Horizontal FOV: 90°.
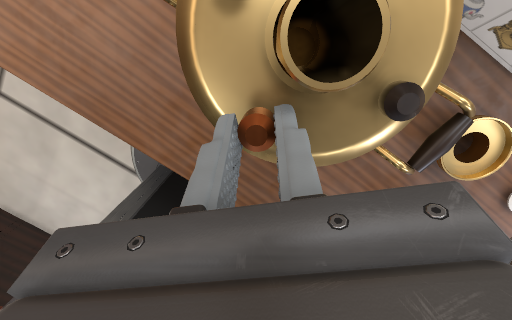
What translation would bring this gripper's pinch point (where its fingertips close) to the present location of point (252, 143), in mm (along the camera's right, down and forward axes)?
(-3, 12, -13)

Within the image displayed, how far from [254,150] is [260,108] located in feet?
0.08

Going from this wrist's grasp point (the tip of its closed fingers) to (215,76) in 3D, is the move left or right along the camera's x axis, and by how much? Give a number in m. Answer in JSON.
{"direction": "left", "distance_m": 0.027}

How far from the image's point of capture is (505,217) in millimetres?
465

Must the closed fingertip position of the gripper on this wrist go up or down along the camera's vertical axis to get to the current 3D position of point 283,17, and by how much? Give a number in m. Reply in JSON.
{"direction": "up", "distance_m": 0.038}

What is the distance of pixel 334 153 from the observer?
182mm

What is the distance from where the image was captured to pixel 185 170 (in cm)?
47.5

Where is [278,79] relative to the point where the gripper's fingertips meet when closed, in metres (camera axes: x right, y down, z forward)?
(0.013, -0.031, 0.015)

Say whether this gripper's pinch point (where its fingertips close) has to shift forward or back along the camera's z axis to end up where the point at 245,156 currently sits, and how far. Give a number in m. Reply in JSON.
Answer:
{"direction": "forward", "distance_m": 0.305}

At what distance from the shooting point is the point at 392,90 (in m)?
0.14

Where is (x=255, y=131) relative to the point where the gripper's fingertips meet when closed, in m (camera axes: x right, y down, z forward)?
(-0.001, 0.006, -0.015)

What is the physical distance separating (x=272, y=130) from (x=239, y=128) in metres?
0.02

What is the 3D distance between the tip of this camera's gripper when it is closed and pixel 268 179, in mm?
324

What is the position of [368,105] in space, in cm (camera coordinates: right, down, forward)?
(7.3, -3.6, 16.8)

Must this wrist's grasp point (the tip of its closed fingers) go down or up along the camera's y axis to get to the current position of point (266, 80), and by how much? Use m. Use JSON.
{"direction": "up", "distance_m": 0.031}

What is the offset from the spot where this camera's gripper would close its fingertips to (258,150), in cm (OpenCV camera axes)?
(0.0, 1.6, -0.8)

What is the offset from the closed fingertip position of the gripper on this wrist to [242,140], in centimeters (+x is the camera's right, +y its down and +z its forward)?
(-0.8, 1.0, -1.0)

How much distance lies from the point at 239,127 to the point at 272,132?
1.8 cm

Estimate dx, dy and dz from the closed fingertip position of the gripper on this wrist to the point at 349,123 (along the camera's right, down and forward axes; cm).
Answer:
(6.2, -0.4, 2.2)

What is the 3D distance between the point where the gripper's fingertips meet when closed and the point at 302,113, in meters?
0.04
